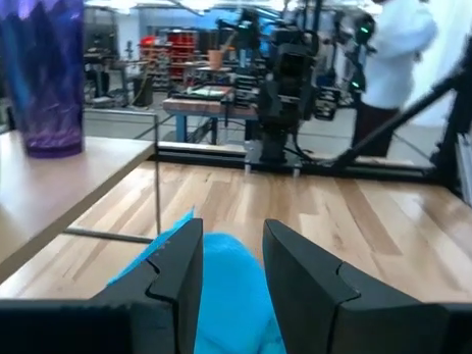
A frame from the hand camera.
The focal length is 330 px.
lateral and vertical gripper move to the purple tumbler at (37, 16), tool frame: left by 16.0 cm and up by 9.0 cm
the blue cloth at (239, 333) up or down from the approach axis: down
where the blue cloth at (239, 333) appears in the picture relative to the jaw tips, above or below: below
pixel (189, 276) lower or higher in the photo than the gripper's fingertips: lower
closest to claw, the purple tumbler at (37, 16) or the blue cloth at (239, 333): blue cloth
